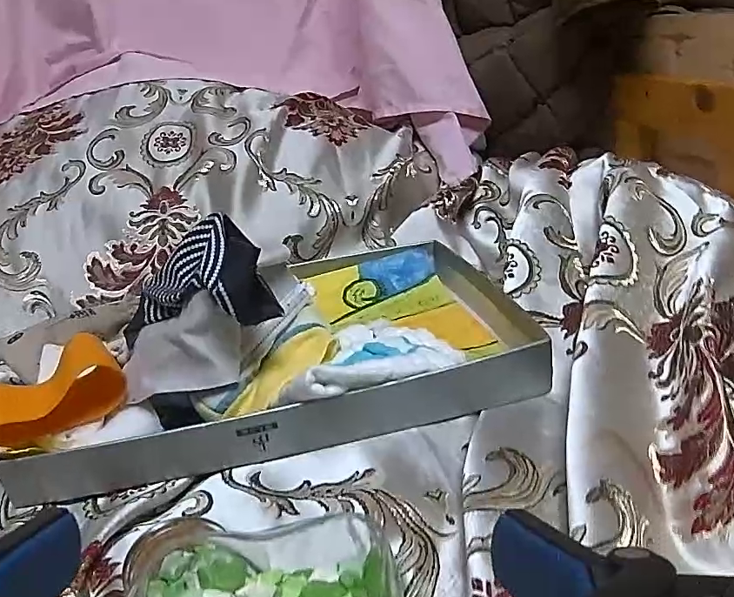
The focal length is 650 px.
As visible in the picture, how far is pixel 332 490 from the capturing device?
326 millimetres

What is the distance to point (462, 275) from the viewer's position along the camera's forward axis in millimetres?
537

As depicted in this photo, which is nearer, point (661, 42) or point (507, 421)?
point (507, 421)

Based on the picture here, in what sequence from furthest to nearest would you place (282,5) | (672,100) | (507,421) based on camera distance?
(282,5), (672,100), (507,421)

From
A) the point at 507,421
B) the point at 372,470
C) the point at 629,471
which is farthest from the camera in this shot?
the point at 507,421

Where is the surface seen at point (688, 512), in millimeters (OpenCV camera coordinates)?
(152, 94, 261)

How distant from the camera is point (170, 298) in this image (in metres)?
0.40

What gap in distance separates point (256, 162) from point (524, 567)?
1.885 feet

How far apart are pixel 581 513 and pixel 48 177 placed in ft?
2.03

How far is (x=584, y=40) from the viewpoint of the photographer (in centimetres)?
66.3

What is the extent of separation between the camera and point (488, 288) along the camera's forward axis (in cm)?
48.2

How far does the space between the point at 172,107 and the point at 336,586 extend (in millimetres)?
633

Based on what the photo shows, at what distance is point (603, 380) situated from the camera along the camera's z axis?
33.2 cm

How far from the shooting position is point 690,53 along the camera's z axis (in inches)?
22.09

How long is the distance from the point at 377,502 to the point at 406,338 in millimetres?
123

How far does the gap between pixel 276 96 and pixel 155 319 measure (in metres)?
0.43

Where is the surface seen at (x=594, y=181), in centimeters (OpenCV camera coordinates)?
(20.9, -10.9, 55.9)

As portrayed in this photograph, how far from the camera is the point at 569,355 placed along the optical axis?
15.97 inches

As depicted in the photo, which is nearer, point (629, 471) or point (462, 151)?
point (629, 471)

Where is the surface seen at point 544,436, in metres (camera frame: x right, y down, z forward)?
(0.099, 0.073, 0.339)

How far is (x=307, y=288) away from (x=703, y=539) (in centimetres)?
30.1

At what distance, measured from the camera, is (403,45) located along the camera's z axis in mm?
735

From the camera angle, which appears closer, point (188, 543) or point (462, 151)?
point (188, 543)
